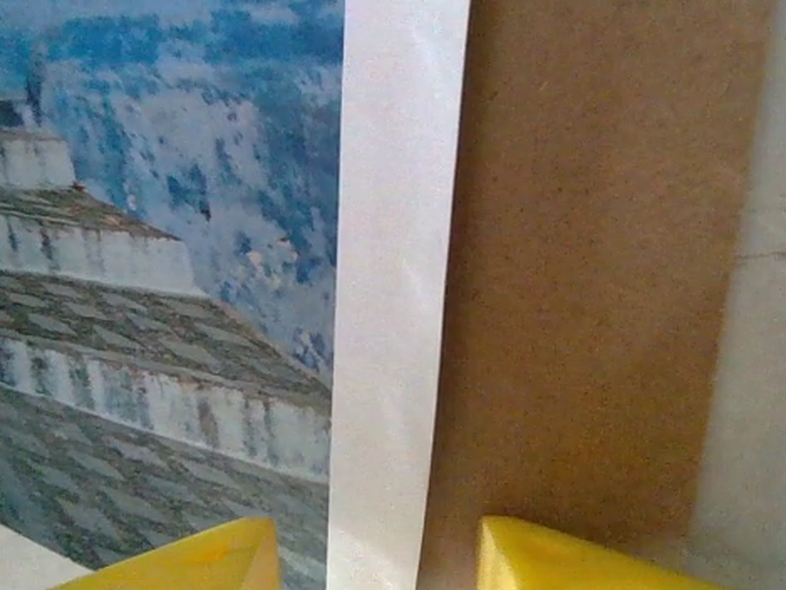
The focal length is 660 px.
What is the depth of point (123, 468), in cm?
12.3
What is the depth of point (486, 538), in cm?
8.5
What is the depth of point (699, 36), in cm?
6.2
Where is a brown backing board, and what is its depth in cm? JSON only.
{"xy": [622, 12], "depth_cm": 6.4}
